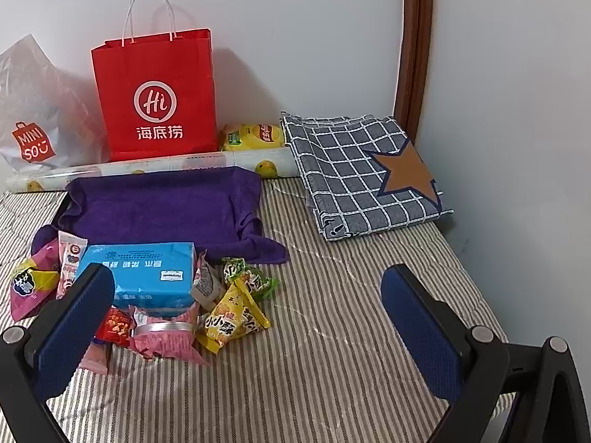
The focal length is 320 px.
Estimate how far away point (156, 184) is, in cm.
59.2
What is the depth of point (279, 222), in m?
0.529
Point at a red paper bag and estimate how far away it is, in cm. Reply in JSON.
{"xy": [153, 80], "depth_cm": 55.9}
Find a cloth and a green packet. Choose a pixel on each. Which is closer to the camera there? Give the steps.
Cloth: at (205, 207), depth ≈ 55.0 cm
Green packet: at (260, 284), depth ≈ 38.3 cm
Depths: 38.3 < 55.0
Closer: green packet
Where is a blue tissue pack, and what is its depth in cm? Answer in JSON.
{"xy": [153, 274], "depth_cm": 35.5}
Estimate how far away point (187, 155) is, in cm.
61.3
